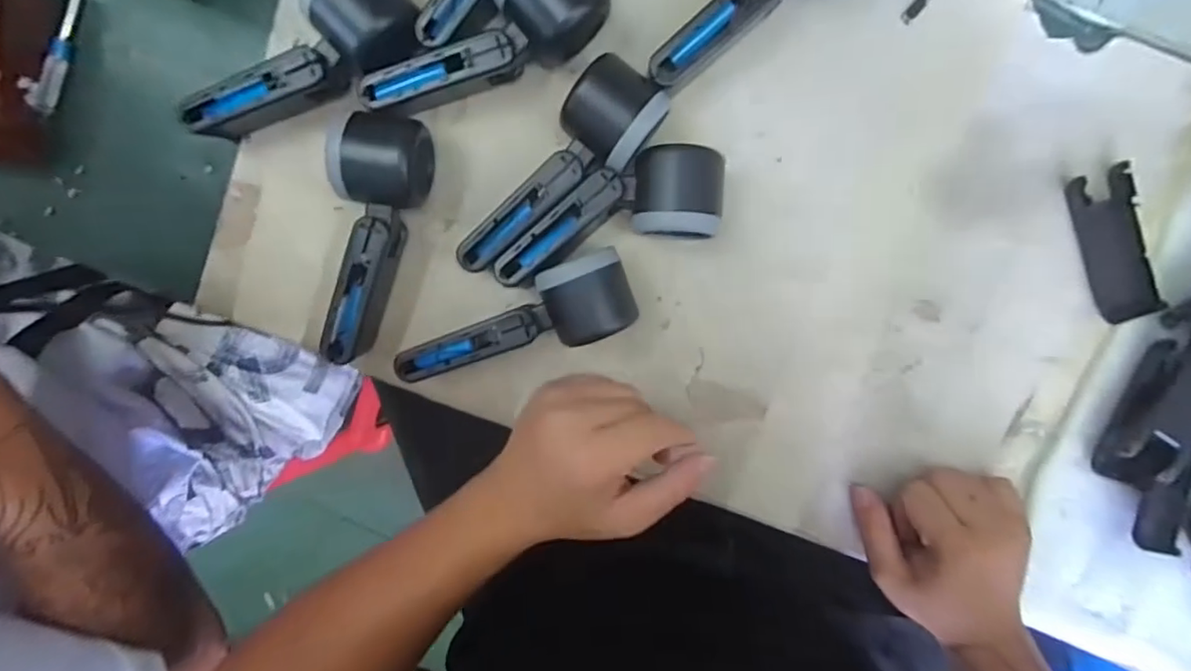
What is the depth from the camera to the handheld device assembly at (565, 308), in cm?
40.1
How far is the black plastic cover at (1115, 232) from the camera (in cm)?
39.8
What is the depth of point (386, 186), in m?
0.368
